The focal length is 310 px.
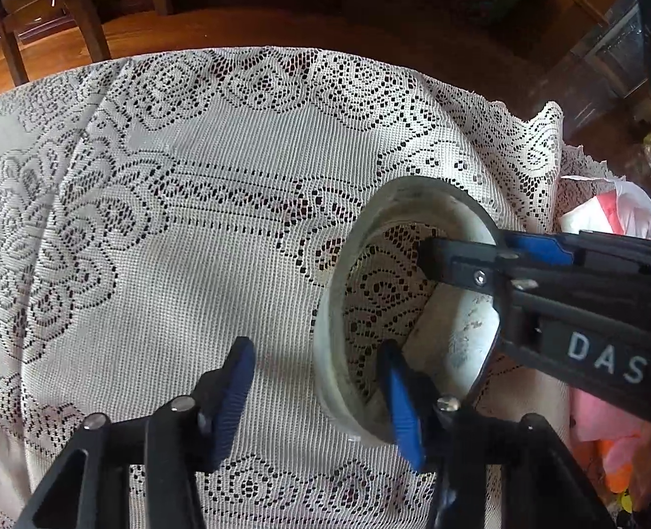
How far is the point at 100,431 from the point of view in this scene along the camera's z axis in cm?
5.7

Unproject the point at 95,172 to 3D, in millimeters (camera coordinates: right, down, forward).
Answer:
(-126, -52, 128)

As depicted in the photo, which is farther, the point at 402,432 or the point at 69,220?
the point at 69,220

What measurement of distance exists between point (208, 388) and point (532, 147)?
0.814ft

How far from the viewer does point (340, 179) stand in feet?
0.501

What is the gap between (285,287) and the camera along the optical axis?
136 millimetres

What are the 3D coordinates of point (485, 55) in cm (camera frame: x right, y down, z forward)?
(70.1, -90.2, 96.6)

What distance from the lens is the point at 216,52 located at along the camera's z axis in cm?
15.7

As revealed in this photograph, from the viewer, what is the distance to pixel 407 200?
0.120 metres

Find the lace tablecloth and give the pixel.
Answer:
(163, 239)

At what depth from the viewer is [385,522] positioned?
4.61 inches

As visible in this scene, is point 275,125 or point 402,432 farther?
point 275,125

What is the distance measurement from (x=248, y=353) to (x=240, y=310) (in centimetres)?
2.6

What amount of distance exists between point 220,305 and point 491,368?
145mm

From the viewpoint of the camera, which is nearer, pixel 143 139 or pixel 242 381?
pixel 242 381

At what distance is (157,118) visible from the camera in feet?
0.471

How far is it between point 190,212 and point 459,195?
12.1cm

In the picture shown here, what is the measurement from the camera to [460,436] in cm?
6.4
